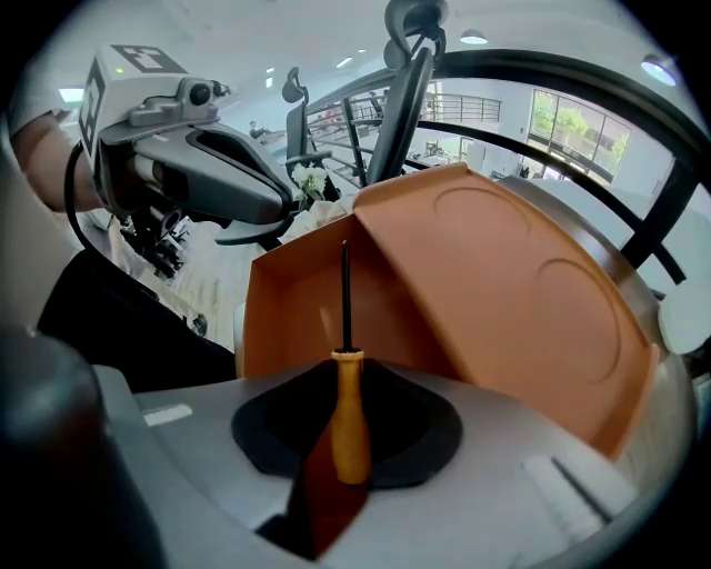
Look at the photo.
range the open orange container at (292, 307) to the surface at (488, 358): 17 centimeters
the open orange container at (292, 307) depth: 17 centimeters
depth at the surface at (488, 358): 7 centimeters
measured depth of the surface at (229, 311): 136 centimeters
estimated depth of the surface at (454, 257): 10 centimeters
distance camera to the surface at (427, 233): 12 centimeters
the surface at (328, 242)/the surface at (212, 305) farther from lens: the surface at (212, 305)
the surface at (446, 206) distance to camera: 13 centimeters
